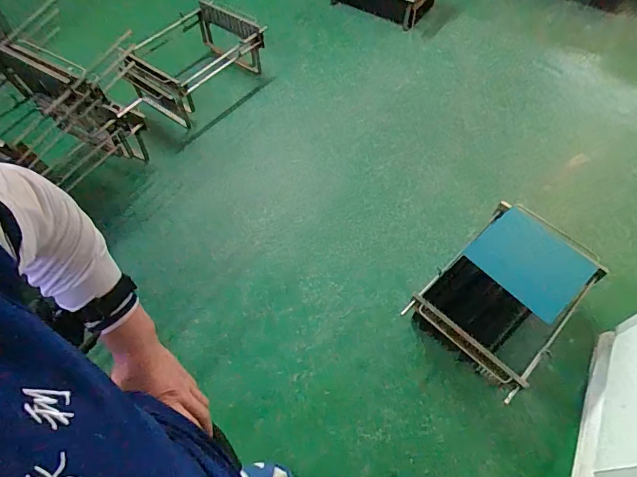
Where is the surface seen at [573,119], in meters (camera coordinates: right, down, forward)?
(1.334, -0.624, 2.216)

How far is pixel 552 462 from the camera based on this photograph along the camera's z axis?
137.4cm

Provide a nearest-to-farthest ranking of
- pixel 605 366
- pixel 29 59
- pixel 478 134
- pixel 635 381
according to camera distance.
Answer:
1. pixel 635 381
2. pixel 605 366
3. pixel 29 59
4. pixel 478 134

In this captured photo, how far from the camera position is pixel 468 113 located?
214.9cm

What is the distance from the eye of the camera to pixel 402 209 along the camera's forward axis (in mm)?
1875

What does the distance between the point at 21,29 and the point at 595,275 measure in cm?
222.8

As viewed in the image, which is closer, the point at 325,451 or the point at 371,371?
the point at 325,451

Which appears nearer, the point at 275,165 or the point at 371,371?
the point at 371,371

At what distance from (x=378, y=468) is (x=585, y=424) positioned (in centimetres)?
70.2

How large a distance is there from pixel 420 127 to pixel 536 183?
0.615 m

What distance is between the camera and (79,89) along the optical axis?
1611 millimetres

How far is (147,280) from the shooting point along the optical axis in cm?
171.7

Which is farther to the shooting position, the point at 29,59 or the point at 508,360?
the point at 29,59

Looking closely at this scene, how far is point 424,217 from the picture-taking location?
6.034 feet

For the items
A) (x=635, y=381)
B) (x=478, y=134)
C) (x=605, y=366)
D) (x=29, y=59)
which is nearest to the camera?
(x=635, y=381)

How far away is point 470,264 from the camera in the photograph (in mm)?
1485

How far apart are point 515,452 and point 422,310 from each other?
1.823 ft

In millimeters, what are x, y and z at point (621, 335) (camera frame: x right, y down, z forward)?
(991, 319, 1385)

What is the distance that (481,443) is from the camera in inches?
54.96

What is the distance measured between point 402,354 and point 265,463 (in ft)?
1.934

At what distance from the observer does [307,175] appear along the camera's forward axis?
202.1 centimetres

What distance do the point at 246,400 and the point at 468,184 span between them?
130.4 centimetres

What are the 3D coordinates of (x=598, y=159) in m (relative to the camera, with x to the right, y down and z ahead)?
(1.329, -0.373, 2.010)
